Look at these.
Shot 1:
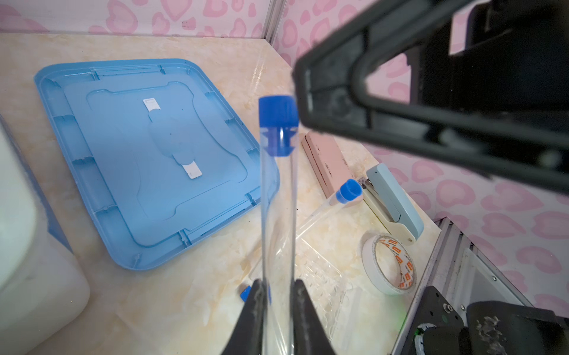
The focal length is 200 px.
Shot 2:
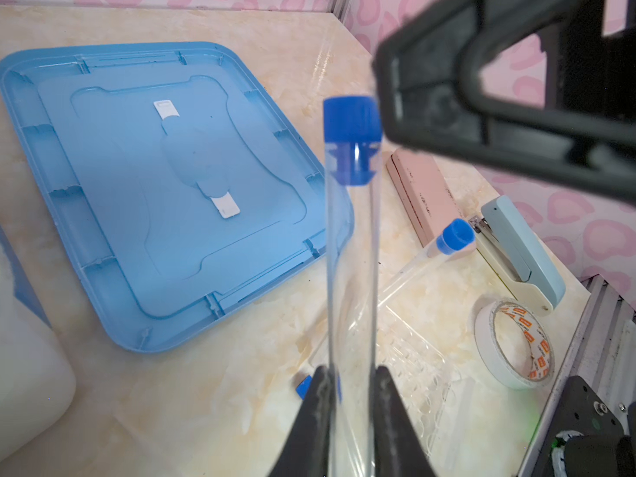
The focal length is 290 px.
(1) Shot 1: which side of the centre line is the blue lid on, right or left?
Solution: Left
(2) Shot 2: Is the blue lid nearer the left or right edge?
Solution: Left
